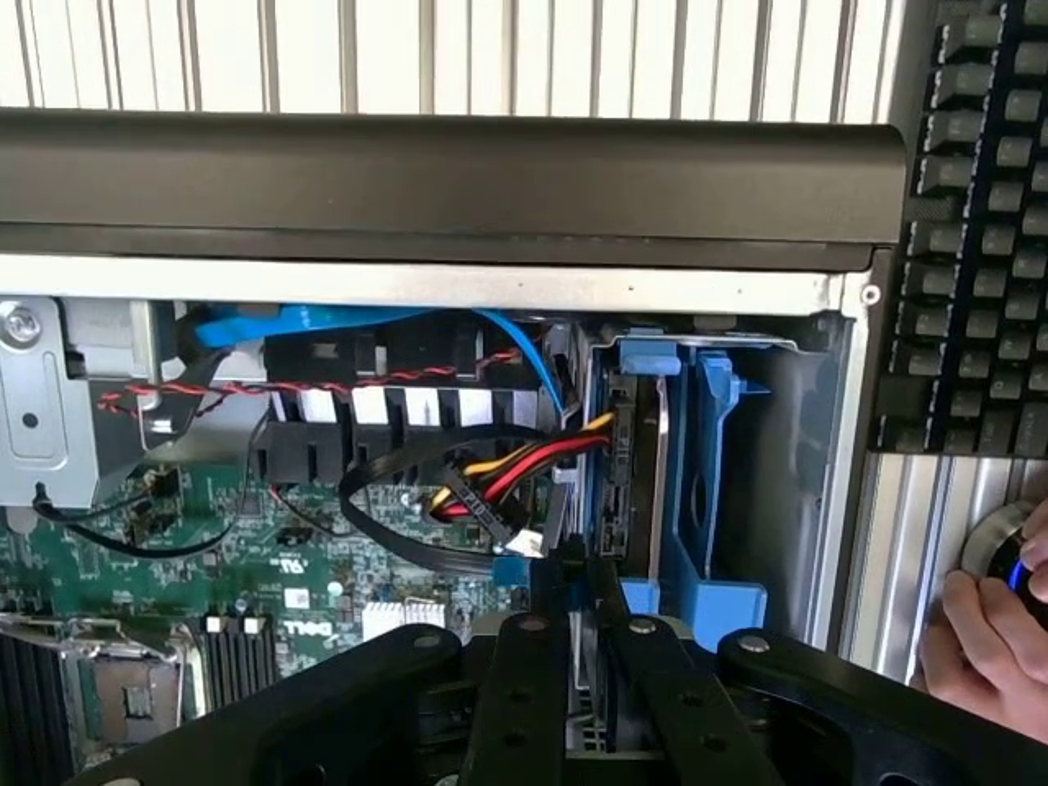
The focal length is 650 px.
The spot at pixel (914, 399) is 3.0cm above the table.
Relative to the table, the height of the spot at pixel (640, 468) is 15.6cm.
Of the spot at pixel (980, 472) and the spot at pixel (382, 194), the spot at pixel (980, 472) is lower.
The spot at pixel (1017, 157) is 4.5cm above the table.
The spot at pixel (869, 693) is 26.7cm above the table.
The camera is 34.5cm above the table.
